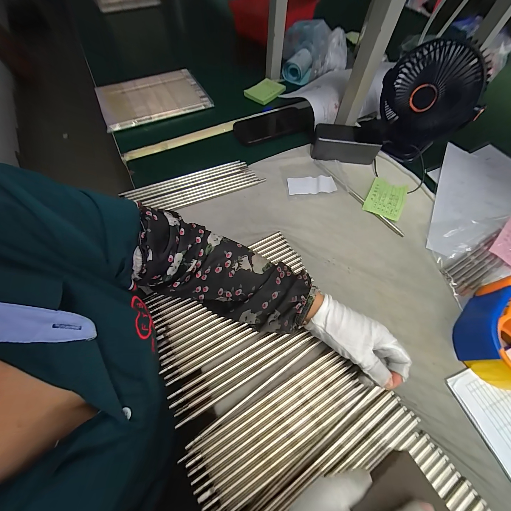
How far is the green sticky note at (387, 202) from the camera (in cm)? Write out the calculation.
Opposite edges: (368, 191), (404, 205)
Real span ≈ 7.2 cm
Apparent span = √((404 - 368)² + (205 - 191)²) = 39 px
Focal length ≈ 220 px
Distance from the camera = focal length · real span / apparent span = 220 · 7.2 / 39 = 40.6 cm
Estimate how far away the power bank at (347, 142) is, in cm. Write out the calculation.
Opposite edges: (312, 140), (381, 147)
Real span ≈ 14.2 cm
Apparent span = √((381 - 312)² + (147 - 140)²) = 69 px
Distance from the camera = focal length · real span / apparent span = 220 · 14.2 / 69 = 45.3 cm
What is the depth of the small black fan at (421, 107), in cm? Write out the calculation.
Opposite edges: (356, 138), (483, 56)
Real span ≈ 28.3 cm
Apparent span = √((483 - 356)² + (138 - 56)²) = 151 px
Distance from the camera = focal length · real span / apparent span = 220 · 28.3 / 151 = 41.2 cm
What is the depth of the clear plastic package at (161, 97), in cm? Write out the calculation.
Opposite edges: (101, 112), (203, 88)
Real span ≈ 26.0 cm
Apparent span = √((203 - 101)² + (112 - 88)²) = 105 px
Distance from the camera = focal length · real span / apparent span = 220 · 26.0 / 105 = 54.5 cm
